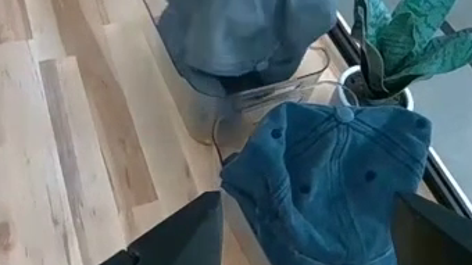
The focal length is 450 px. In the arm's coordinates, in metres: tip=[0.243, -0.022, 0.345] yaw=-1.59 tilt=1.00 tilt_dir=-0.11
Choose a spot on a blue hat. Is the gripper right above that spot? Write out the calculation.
Blue hat: at (340, 214)
Going straight down, the gripper lands: below the picture
Error right in the picture ≈ 0.091 m
Error up in the picture ≈ 0.129 m
Picture right, in the arm's axes = (cos(yaw), sin(yaw)) = (cos(-1.59), sin(-1.59)) = (-0.019, -1.000)
Picture up, in the arm's axes = (-sin(yaw), cos(yaw)) = (1.000, -0.019)
Move = error right × picture right + error up × picture up = 0.091 × (-0.019, -1.000) + 0.129 × (1.000, -0.019) = (0.127, -0.093) m
New position = tip + move = (0.243, -0.022) + (0.127, -0.093) = (0.370, -0.115) m
Length of the move = √(0.127² + (-0.093)²) = 0.157 m
Lined up (within 0.02 m)? 0.157 ≥ 0.02, so no
